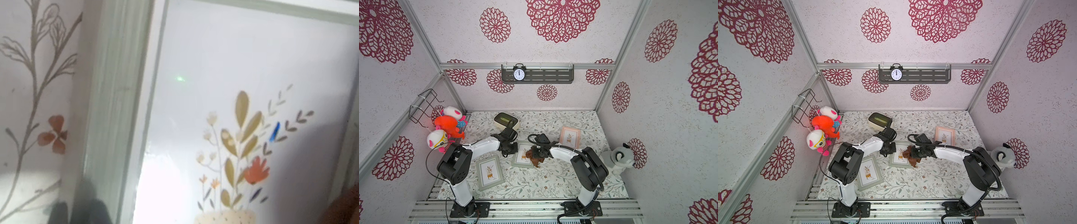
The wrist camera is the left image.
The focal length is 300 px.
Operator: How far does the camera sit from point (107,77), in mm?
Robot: 90
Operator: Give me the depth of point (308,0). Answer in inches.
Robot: 4.6
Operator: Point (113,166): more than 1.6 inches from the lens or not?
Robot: yes
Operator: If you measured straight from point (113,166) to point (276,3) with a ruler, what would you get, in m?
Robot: 0.075
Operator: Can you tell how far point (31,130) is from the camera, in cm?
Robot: 10.3
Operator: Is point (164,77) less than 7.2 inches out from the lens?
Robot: yes
